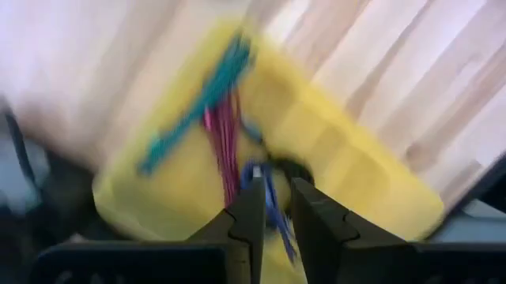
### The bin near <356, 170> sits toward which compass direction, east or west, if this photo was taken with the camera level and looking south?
west

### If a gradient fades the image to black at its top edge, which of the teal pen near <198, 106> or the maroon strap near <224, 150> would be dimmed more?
the teal pen

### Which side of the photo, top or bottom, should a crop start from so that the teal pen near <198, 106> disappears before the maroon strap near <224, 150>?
top

